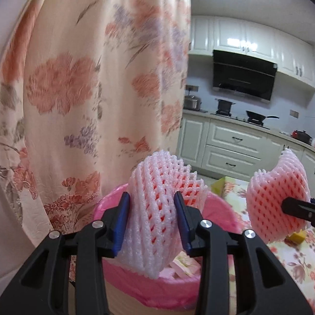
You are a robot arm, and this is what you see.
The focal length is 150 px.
the black range hood @ x=244, y=75 distance from viewpoint (centimeters):
154
extra camera distance the point at x=186, y=40 compared to the large floral curtain @ x=85, y=97 (centimeters):
32
farther from camera (the point at x=270, y=177 vs the point at x=122, y=104):
point at x=122, y=104
depth reading for the point at x=129, y=273 (centimeters):
12
the point at x=244, y=141 distance to camera (centimeters):
153
sensor-to-point at x=122, y=112 distance (centimeters):
33
lens-to-point at x=133, y=250 distance (centimeters):
9
